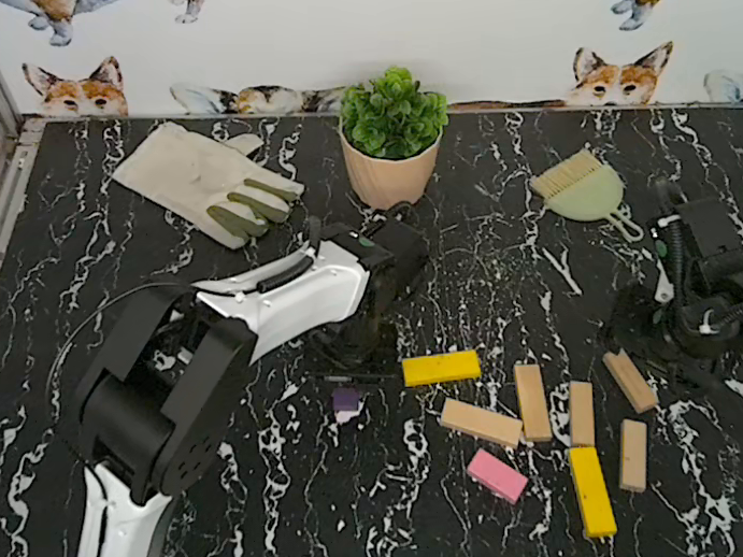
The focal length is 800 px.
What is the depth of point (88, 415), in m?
0.551
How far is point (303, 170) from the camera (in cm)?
118.0
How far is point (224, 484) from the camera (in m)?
0.882
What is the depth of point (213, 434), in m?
0.550
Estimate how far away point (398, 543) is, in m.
0.842
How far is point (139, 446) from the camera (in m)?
0.533
